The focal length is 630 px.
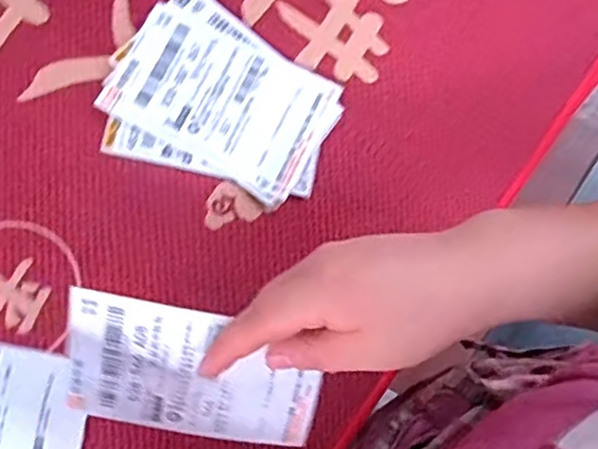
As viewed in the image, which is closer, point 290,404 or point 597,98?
point 290,404

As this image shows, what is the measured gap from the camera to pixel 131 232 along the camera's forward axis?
0.37 m

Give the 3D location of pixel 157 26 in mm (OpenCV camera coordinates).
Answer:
(-90, -125, 408)

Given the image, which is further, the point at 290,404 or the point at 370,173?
the point at 370,173

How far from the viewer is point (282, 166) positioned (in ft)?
1.30

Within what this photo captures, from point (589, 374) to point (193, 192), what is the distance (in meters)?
0.23

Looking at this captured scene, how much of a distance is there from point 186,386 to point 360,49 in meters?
0.24

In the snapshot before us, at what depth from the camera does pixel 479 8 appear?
469mm

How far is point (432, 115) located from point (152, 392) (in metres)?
0.26

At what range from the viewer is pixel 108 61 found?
0.40 meters

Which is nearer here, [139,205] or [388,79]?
[139,205]

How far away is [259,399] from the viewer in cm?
32.2

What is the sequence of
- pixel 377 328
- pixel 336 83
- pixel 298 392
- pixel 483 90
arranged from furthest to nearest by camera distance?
1. pixel 483 90
2. pixel 336 83
3. pixel 298 392
4. pixel 377 328

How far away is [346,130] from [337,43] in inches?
2.25

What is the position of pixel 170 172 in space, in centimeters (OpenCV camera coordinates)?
(-7.8, -3.1, 38.3)

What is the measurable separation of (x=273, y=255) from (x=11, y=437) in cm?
18.3

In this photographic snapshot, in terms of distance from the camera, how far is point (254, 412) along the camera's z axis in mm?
325

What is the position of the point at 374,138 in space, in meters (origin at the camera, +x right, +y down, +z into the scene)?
(0.047, -0.054, 0.422)

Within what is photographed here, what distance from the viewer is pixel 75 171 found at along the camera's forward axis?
374 mm

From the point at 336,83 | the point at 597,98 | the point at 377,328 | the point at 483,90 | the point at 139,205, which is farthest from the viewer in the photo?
the point at 597,98

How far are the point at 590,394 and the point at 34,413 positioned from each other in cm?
26.9

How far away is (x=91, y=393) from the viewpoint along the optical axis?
12.48 inches

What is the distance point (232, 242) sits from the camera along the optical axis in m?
0.38
